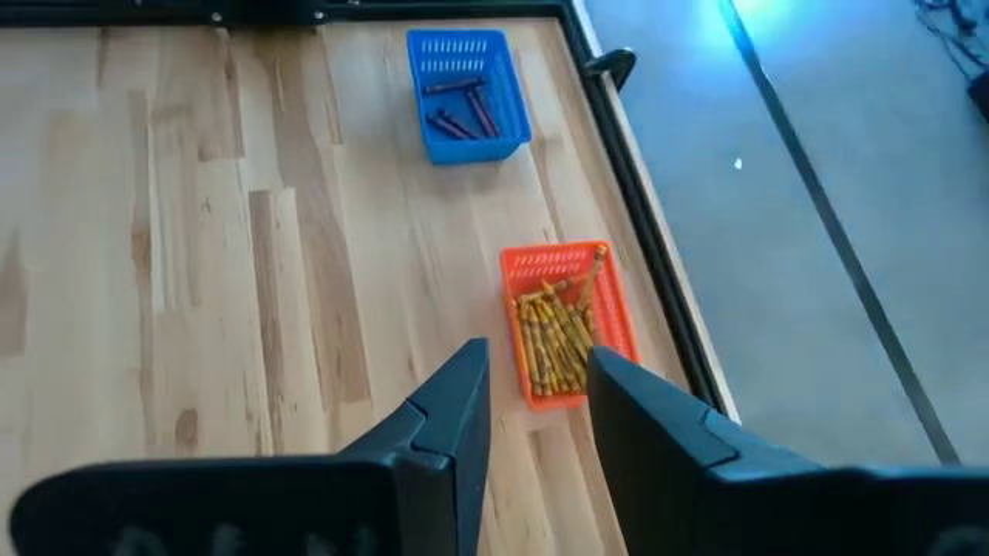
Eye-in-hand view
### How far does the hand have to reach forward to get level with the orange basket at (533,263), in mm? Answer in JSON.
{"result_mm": 376}

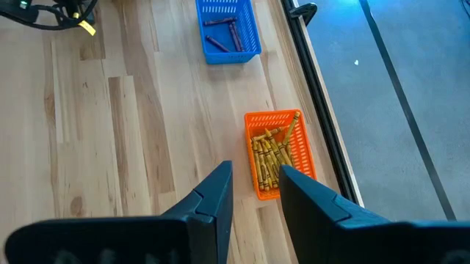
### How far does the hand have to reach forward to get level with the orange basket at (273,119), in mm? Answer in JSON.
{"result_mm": 333}

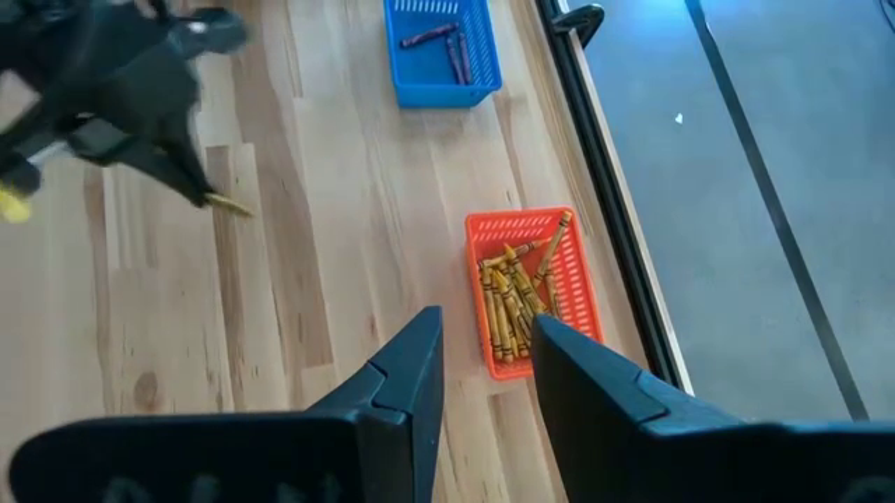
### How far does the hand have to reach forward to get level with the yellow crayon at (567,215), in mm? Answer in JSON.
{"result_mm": 331}

